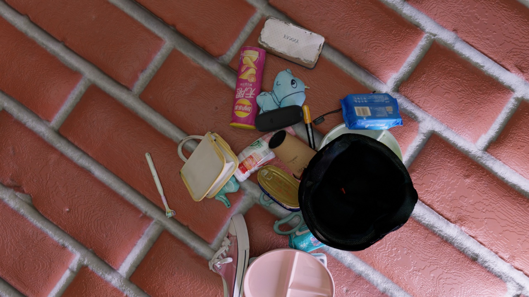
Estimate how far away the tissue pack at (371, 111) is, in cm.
98.7
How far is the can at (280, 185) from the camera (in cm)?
99.2
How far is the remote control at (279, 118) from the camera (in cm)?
96.8
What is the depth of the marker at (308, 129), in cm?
102.9
